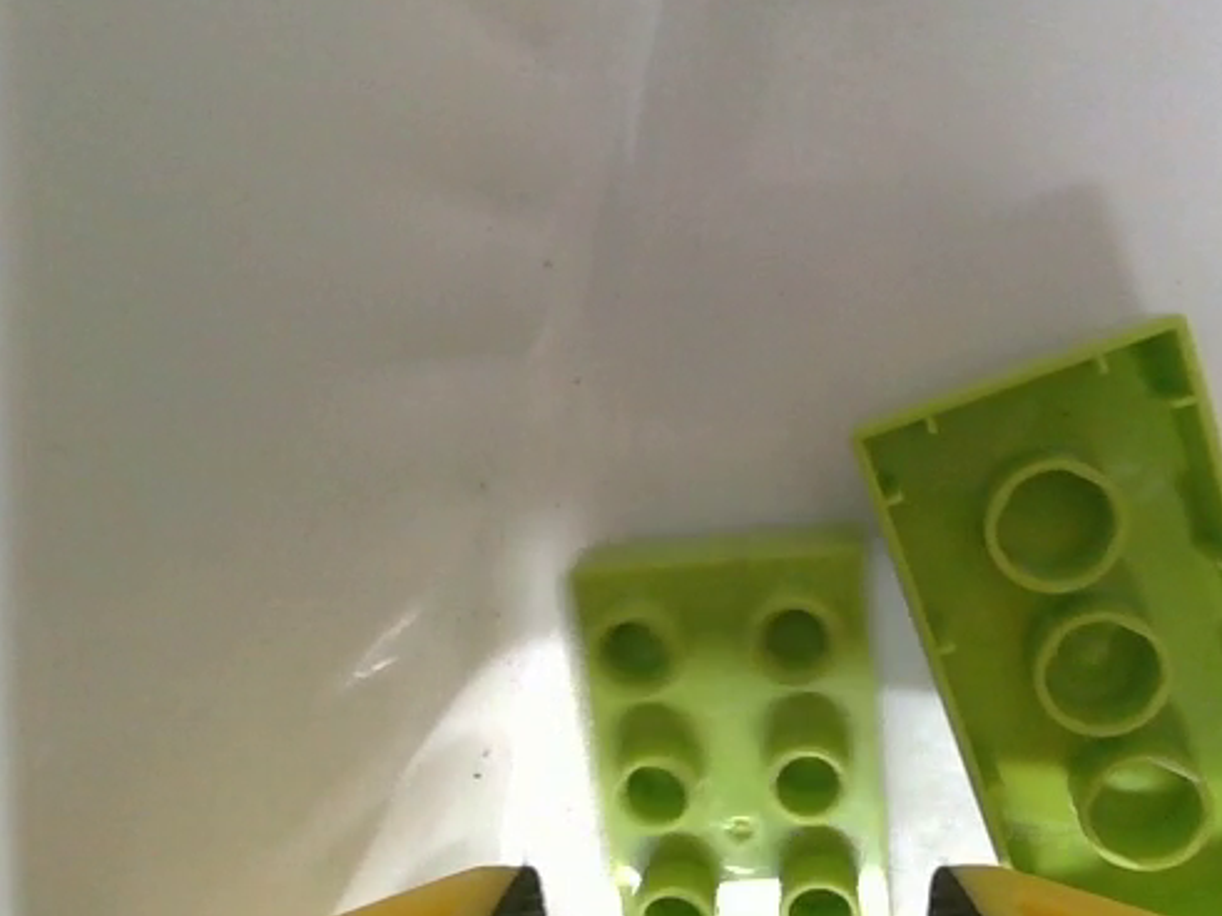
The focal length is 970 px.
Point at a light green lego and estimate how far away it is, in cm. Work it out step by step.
Location: (735, 795)
Opposite edges: (601, 815), (881, 791)
Span in the image = sqrt((881 - 601)^2 + (815 - 791)^2) = 281 px
Real span: about 3.2 cm
Distance from the camera = focal length * real span / span in the image = 970 * 3.2 / 281 = 11.0 cm
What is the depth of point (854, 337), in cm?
10.2
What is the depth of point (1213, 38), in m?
0.090
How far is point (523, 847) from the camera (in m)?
0.124
